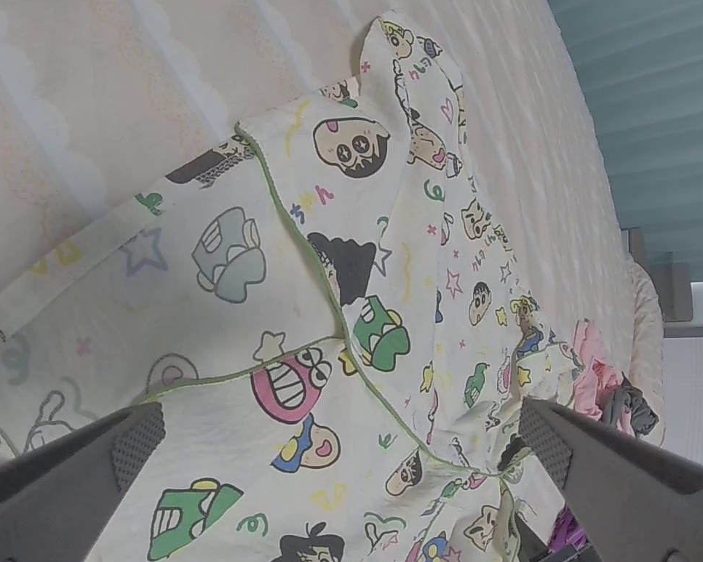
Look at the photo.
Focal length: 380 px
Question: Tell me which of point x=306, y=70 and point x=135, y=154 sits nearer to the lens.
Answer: Point x=135, y=154.

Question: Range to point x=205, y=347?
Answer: 17.3 centimetres.

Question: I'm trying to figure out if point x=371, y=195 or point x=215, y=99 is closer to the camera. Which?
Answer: Point x=215, y=99.

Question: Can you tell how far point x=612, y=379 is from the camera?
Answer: 68.1 centimetres.

